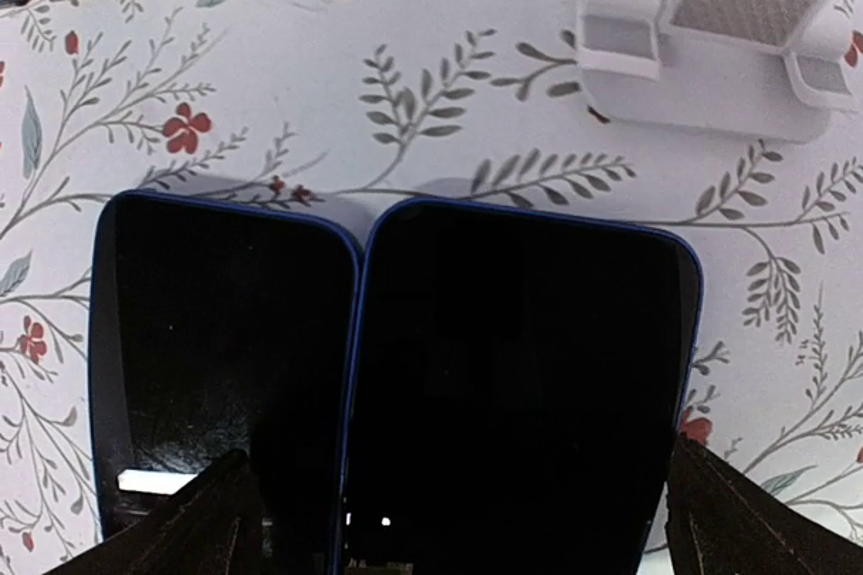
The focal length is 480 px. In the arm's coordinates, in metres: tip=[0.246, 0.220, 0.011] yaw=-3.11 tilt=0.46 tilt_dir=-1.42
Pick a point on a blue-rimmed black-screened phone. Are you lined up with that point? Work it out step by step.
Blue-rimmed black-screened phone: at (518, 375)
Spot straight below the gripper: (463, 474)
Gap right in the image ~ 0.012 m
Gap up in the image ~ 0.022 m
Image right, in the arm's axes = (cos(yaw), sin(yaw)) = (cos(-3.11), sin(-3.11)) = (-1.000, -0.032)
Image up, in the arm's axes = (-sin(yaw), cos(yaw)) = (0.032, -1.000)
Move = gap right * image right + gap up * image up = 0.012 * (-1.000, -0.032) + 0.022 * (0.032, -1.000) = (-0.011, -0.022) m
New position = tip + move = (0.246, 0.220) + (-0.011, -0.022) = (0.235, 0.198) m
Distance to move = sqrt((-0.011)**2 + (-0.022)**2) = 0.025 m
Lined up (within 0.02 m)? 0.025 >= 0.02, so no
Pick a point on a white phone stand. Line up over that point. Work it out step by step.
White phone stand: at (696, 64)
Spot straight below the gripper: (463, 474)
Gap right in the image ~ 0.054 m
Gap up in the image ~ 0.087 m
Image right, in the arm's axes = (cos(yaw), sin(yaw)) = (cos(-3.11), sin(-3.11)) = (-1.000, -0.032)
Image up, in the arm's axes = (-sin(yaw), cos(yaw)) = (0.032, -1.000)
Move = gap right * image right + gap up * image up = 0.054 * (-1.000, -0.032) + 0.087 * (0.032, -1.000) = (-0.051, -0.089) m
New position = tip + move = (0.246, 0.220) + (-0.051, -0.089) = (0.195, 0.131) m
Distance to move = sqrt((-0.051)**2 + (-0.089)**2) = 0.103 m
Lined up to begin with (within 0.02 m)? 0.103 >= 0.02, so no
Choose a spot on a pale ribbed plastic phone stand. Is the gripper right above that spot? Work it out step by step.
Pale ribbed plastic phone stand: at (724, 78)
Spot straight below the gripper: (463, 474)
Gap right in the image ~ 0.061 m
Gap up in the image ~ 0.084 m
Image right, in the arm's axes = (cos(yaw), sin(yaw)) = (cos(-3.11), sin(-3.11)) = (-1.000, -0.032)
Image up, in the arm's axes = (-sin(yaw), cos(yaw)) = (0.032, -1.000)
Move = gap right * image right + gap up * image up = 0.061 * (-1.000, -0.032) + 0.084 * (0.032, -1.000) = (-0.058, -0.086) m
New position = tip + move = (0.246, 0.220) + (-0.058, -0.086) = (0.188, 0.134) m
Distance to move = sqrt((-0.058)**2 + (-0.086)**2) = 0.104 m
Lined up (within 0.02 m)? 0.104 >= 0.02, so no
